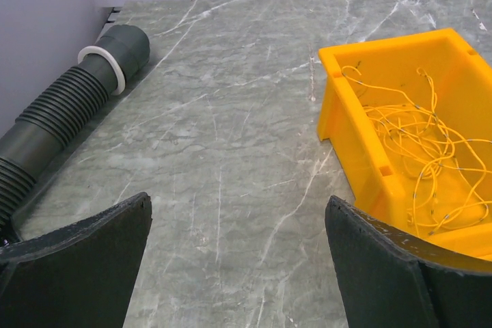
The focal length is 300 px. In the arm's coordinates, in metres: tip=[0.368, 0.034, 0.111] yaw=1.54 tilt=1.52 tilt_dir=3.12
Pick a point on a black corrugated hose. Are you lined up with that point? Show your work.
Black corrugated hose: at (0, 177)
Spot straight below the gripper: (249, 263)
Offset right in the picture ≈ -0.200 m
Offset up in the picture ≈ 0.054 m
Picture right, in the arm's axes = (cos(yaw), sin(yaw)) = (cos(1.54), sin(1.54)) = (0.031, 1.000)
Picture up, in the arm's axes = (-sin(yaw), cos(yaw)) = (-1.000, 0.031)
Move = offset right × picture right + offset up × picture up = -0.200 × (0.031, 1.000) + 0.054 × (-1.000, 0.031) = (-0.060, -0.198) m
Target = tip + move = (0.368, 0.034) + (-0.060, -0.198) = (0.308, -0.164) m
Length of the move = √((-0.060)² + (-0.198)²) = 0.207 m
Lined up (within 0.02 m)? 0.207 ≥ 0.02, so no
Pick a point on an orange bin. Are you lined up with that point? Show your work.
Orange bin: at (481, 108)
Spot straight below the gripper: (249, 263)
Offset right in the picture ≈ 0.179 m
Offset up in the picture ≈ 0.096 m
Picture right, in the arm's axes = (cos(yaw), sin(yaw)) = (cos(1.54), sin(1.54)) = (0.031, 1.000)
Picture up, in the arm's axes = (-sin(yaw), cos(yaw)) = (-1.000, 0.031)
Move = offset right × picture right + offset up × picture up = 0.179 × (0.031, 1.000) + 0.096 × (-1.000, 0.031) = (-0.090, 0.182) m
Target = tip + move = (0.368, 0.034) + (-0.090, 0.182) = (0.278, 0.216) m
Length of the move = √((-0.090)² + 0.182²) = 0.203 m
Lined up (within 0.02 m)? 0.203 ≥ 0.02, so no
